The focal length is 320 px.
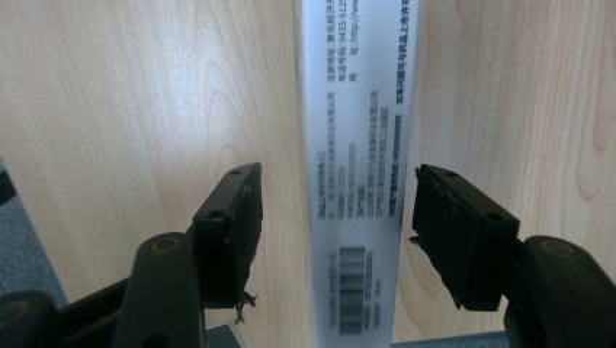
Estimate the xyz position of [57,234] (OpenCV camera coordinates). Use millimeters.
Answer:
(-155, 38, 194)

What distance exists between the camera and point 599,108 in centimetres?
18.3

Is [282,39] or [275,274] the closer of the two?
[282,39]

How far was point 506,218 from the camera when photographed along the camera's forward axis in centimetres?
6.9

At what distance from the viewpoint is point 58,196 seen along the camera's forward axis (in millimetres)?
185

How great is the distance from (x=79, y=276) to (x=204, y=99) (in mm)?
148

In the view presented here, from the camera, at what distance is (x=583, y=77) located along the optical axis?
176 millimetres

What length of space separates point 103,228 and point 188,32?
129 millimetres

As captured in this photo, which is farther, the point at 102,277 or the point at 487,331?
the point at 487,331

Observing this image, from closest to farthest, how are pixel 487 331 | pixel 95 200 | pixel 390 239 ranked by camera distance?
pixel 390 239, pixel 95 200, pixel 487 331

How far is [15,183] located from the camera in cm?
18.1

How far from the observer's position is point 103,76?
0.535 ft

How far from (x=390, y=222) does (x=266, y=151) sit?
111 millimetres

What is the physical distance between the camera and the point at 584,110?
183 mm

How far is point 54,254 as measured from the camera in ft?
0.654

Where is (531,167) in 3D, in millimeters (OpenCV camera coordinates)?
(139, -4, 195)

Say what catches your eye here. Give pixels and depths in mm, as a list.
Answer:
- carton (359,218): 89 mm
